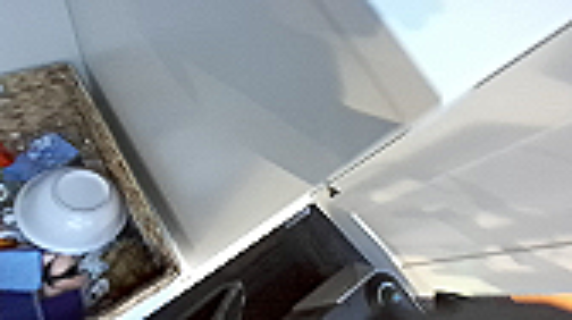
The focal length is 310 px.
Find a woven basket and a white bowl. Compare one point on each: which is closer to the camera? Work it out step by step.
Woven basket: pixel (124, 212), depth ~ 63.1 cm
White bowl: pixel (73, 205), depth ~ 55.9 cm
Compare the depths: 55.9 < 63.1
Closer to the camera: white bowl
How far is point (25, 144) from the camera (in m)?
0.628
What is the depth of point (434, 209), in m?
0.628
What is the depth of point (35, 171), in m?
0.610
